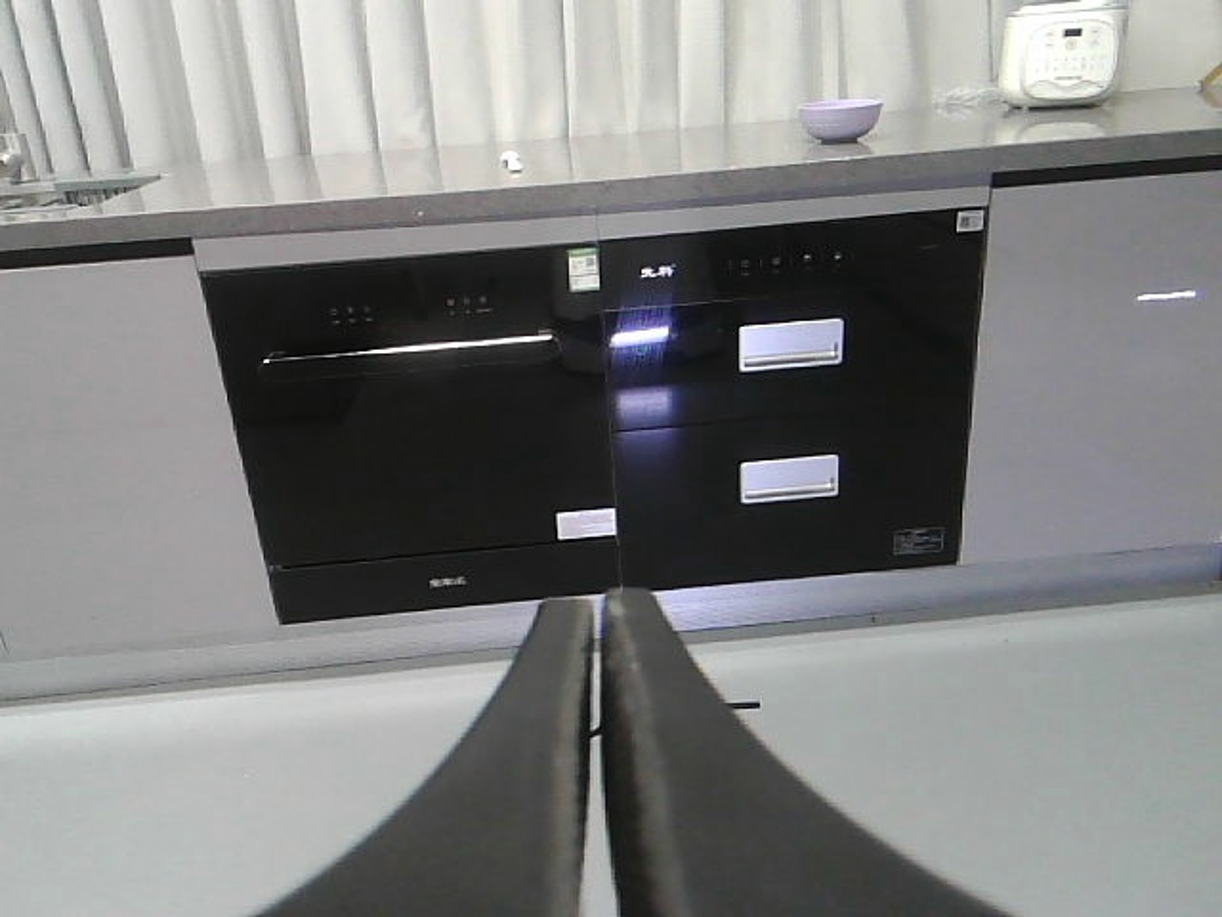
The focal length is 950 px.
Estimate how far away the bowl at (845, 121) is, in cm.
143.2
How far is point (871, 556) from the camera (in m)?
1.640
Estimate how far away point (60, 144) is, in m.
1.911
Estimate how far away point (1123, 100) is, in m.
1.732
